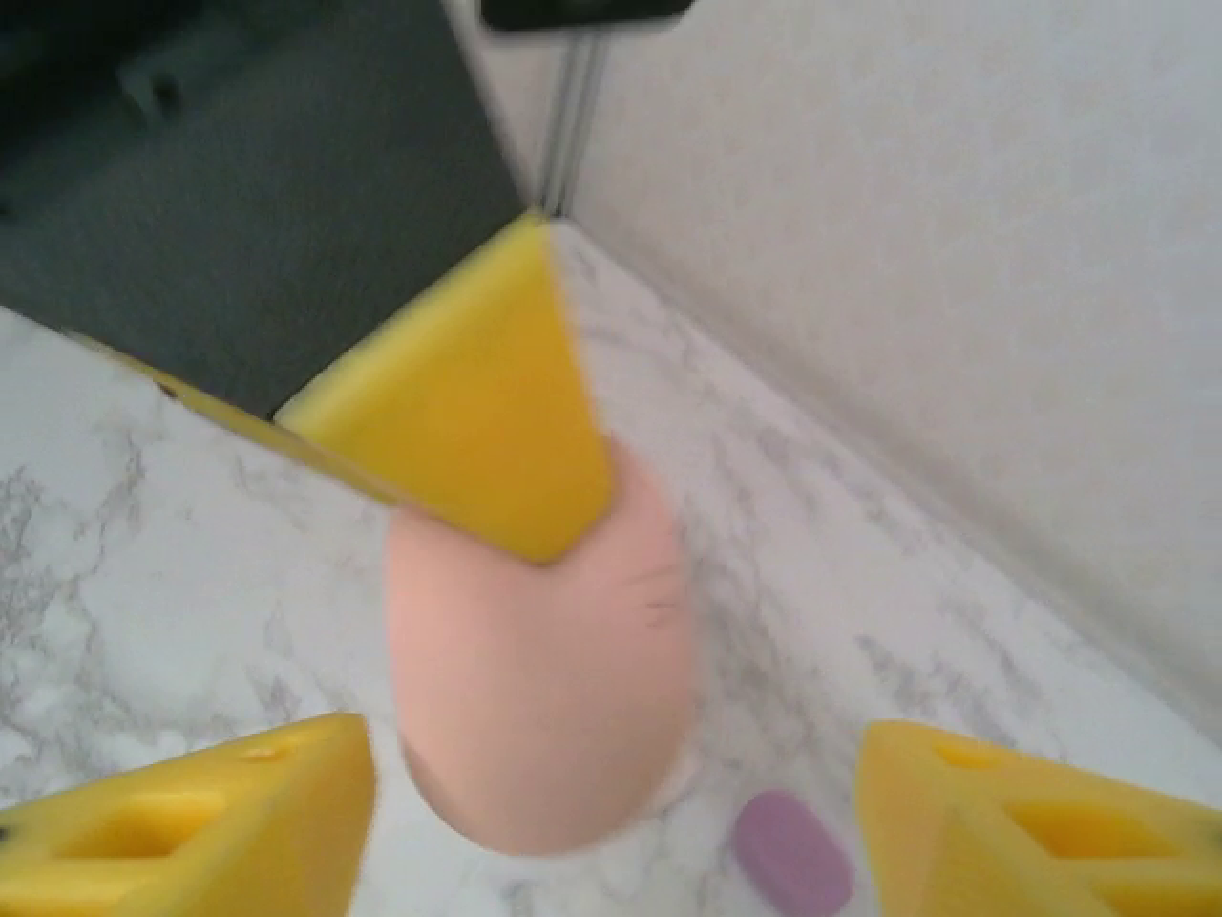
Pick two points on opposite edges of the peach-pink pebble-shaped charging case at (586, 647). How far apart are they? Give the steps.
Physical span ≈ 3.9 cm
Opposite edges: (393, 680), (693, 630)
Span in pixels = √((693 − 393)² + (680 − 630)²) = 304 px
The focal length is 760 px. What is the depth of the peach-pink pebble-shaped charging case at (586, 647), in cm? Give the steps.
Depth = focal length × physical span / span in pixels = 760 × 3.9 / 304 = 9.8 cm
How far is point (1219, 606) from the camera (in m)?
0.51
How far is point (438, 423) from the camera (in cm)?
8.1
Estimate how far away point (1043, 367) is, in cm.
54.8
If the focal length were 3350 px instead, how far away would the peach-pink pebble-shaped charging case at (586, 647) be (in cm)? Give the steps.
Depth = focal length × physical span / span in pixels = 3350 × 3.9 / 304 = 43.0 cm
